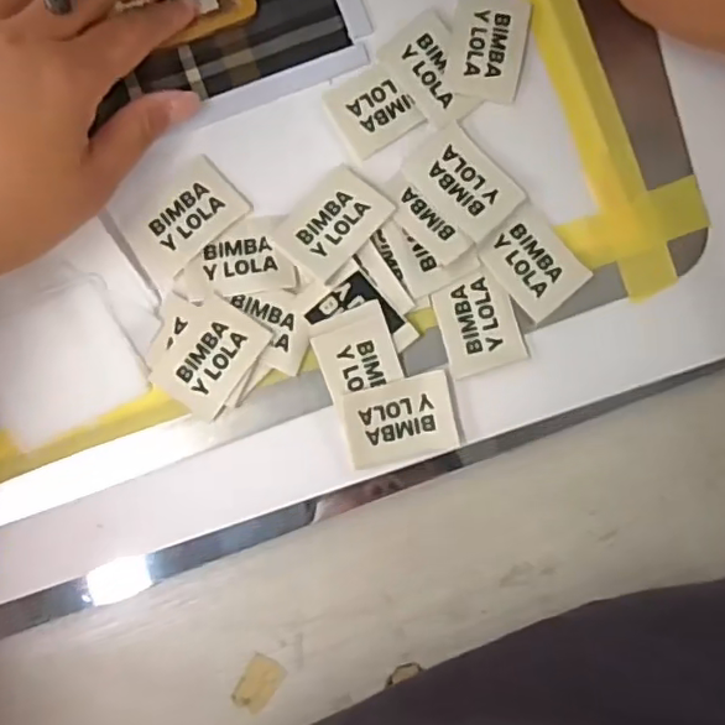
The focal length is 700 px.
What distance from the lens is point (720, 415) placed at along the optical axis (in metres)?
0.33

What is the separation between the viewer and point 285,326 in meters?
0.31

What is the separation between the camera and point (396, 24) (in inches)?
12.63

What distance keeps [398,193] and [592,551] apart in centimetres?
19.1

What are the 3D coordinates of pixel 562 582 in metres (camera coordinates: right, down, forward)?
(0.095, 0.104, 0.330)

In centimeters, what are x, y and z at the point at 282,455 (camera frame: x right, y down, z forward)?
(-3.6, 4.2, 31.3)

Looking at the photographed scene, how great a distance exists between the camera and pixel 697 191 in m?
0.32

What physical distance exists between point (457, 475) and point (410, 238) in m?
0.11

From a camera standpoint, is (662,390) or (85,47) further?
(662,390)

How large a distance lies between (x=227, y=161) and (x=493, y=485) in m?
0.20

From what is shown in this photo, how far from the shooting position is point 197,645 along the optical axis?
0.33m

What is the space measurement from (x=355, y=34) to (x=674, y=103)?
152 millimetres

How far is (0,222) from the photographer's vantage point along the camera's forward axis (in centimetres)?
25.9

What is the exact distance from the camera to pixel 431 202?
1.022 feet

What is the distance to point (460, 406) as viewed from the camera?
31.4cm

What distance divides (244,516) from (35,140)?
175 millimetres

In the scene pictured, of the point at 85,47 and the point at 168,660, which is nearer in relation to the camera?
the point at 85,47

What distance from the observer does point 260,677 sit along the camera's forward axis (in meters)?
0.33

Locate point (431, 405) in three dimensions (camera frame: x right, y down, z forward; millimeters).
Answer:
(31, 19, 310)

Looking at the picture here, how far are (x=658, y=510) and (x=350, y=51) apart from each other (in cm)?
26.0
